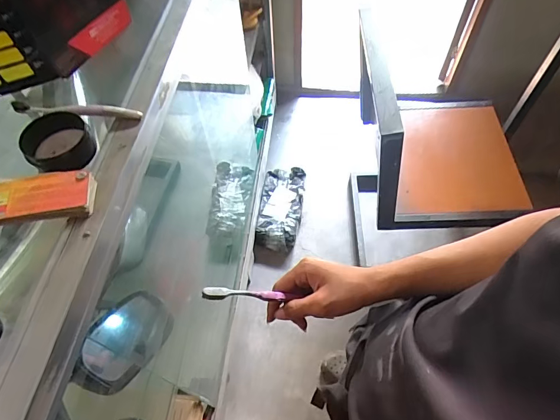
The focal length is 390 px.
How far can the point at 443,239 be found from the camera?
4.757ft

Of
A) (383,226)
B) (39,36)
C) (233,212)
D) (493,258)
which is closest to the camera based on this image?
(493,258)

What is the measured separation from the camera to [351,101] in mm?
1778

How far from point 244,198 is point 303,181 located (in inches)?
10.15

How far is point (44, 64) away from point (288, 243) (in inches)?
44.30

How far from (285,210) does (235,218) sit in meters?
0.202

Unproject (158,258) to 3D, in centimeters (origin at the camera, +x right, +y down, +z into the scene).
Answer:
(-42.7, 17.1, 135.5)

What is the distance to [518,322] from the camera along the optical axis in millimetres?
230

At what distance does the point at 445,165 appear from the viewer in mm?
1202

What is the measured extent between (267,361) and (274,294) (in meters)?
1.006

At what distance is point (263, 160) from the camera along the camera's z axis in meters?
1.684

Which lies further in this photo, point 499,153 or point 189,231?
point 189,231

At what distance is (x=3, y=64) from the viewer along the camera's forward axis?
19.37 inches

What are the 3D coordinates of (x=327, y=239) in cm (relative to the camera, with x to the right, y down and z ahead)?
(19.4, 12.1, 156.7)

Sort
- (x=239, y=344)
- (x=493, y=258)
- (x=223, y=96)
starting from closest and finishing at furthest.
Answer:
(x=493, y=258)
(x=239, y=344)
(x=223, y=96)

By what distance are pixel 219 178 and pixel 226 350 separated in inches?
26.84

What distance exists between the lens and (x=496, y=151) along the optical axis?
1.213 metres

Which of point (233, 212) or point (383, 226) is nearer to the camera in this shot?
point (383, 226)

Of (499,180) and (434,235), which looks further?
(434,235)

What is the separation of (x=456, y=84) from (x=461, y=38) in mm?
199

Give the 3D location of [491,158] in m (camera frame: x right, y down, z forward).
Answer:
(0.665, -0.161, 1.215)

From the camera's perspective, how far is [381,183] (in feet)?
3.184

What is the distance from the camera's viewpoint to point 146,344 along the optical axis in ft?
3.612
